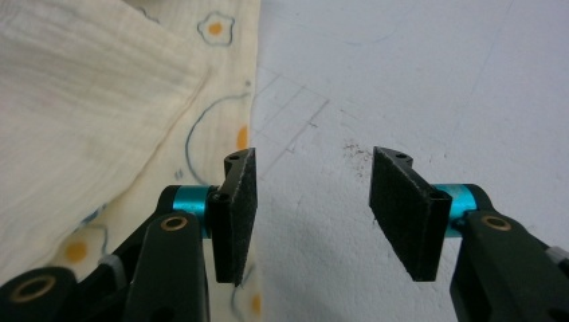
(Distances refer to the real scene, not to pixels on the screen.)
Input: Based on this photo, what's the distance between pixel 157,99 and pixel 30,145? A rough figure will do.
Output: around 7 cm
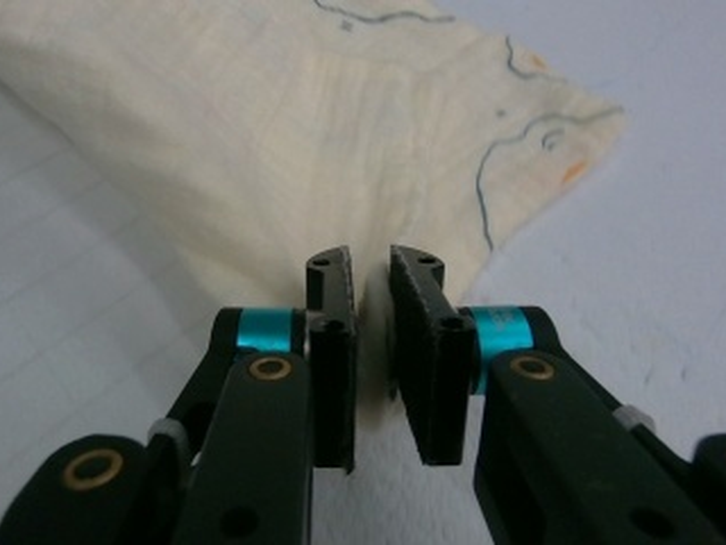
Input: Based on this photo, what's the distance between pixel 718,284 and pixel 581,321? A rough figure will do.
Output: around 5 cm
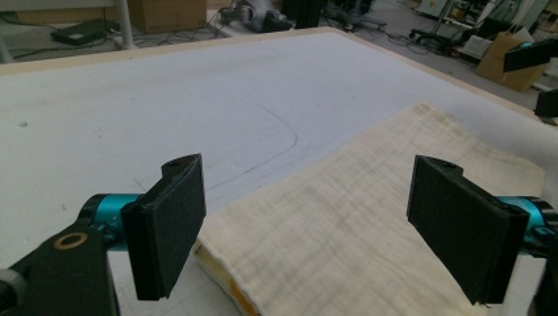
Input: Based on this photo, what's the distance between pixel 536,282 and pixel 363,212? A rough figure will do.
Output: around 12 cm
